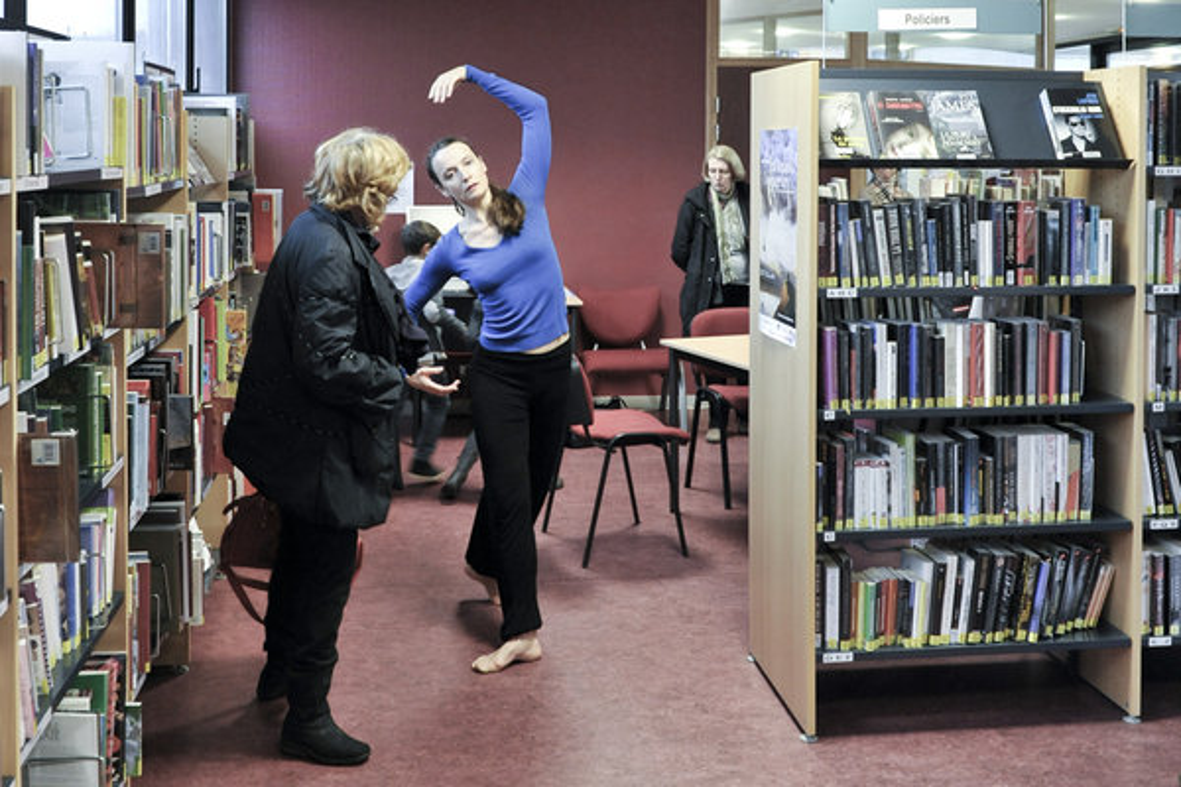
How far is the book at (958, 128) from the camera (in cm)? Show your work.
Opposite edges: (959, 90), (959, 159)
Real span ≈ 18.9 cm
Apparent span = 159 - 90 = 69 px
Focal length ≈ 1530 px
Distance from the camera = focal length × real span / apparent span = 1530 × 18.9 / 69 = 419.1 cm
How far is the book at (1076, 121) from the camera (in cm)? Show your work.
Opposite edges: (1069, 85), (1090, 160)
Real span ≈ 21.4 cm
Apparent span = √((1090 - 1069)² + (160 - 85)²) = 78 px
Distance from the camera = focal length × real span / apparent span = 1530 × 21.4 / 78 = 419.8 cm
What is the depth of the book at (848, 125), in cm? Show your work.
Opposite edges: (844, 91), (844, 158)
Real span ≈ 17.9 cm
Apparent span = 158 - 91 = 67 px
Distance from the camera = focal length × real span / apparent span = 1530 × 17.9 / 67 = 408.8 cm
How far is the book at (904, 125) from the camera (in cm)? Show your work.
Opposite edges: (869, 93), (938, 157)
Real span ≈ 25.4 cm
Apparent span = √((938 - 869)² + (157 - 93)²) = 94 px
Distance from the camera = focal length × real span / apparent span = 1530 × 25.4 / 94 = 413.4 cm
